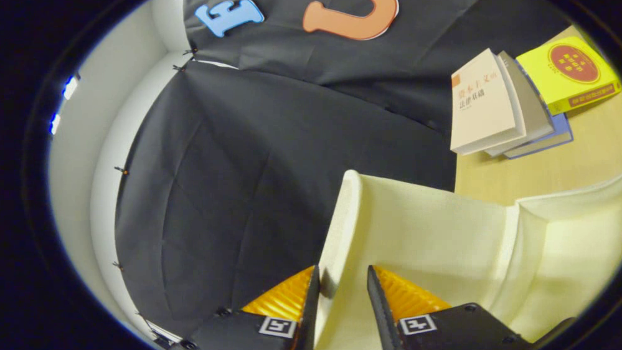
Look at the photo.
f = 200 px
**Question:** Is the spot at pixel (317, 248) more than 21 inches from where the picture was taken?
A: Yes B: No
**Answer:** A

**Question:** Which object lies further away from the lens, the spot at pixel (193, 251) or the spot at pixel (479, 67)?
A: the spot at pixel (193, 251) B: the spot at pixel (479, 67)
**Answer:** A

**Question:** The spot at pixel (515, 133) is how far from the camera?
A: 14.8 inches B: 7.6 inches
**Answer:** B

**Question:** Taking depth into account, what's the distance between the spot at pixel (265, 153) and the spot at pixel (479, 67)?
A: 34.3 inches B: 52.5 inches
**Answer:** A

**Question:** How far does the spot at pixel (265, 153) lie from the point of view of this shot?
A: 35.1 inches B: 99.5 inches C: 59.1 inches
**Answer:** A

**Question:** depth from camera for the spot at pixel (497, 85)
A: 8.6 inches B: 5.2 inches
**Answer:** A

